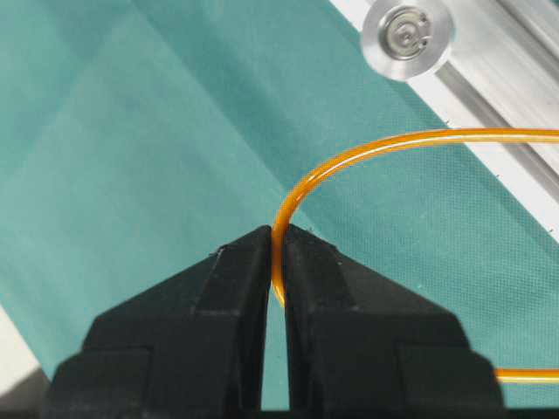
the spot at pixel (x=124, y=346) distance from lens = 0.07 m
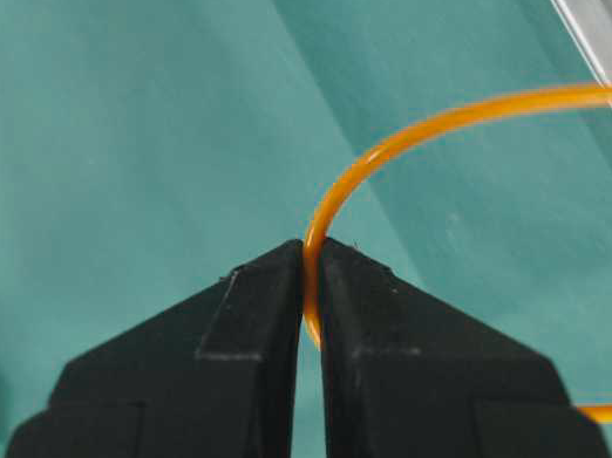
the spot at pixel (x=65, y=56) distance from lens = 0.32 m
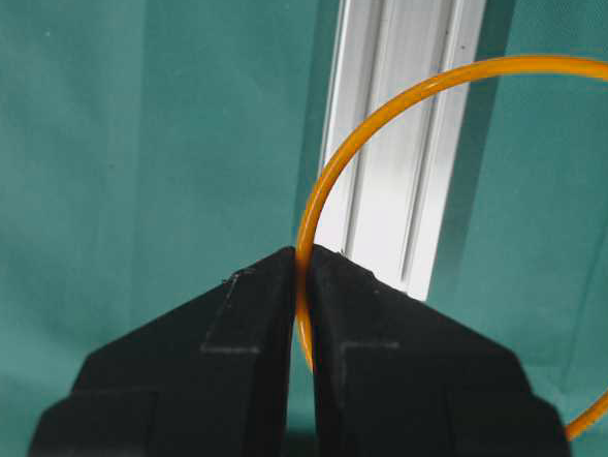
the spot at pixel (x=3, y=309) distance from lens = 0.37 m
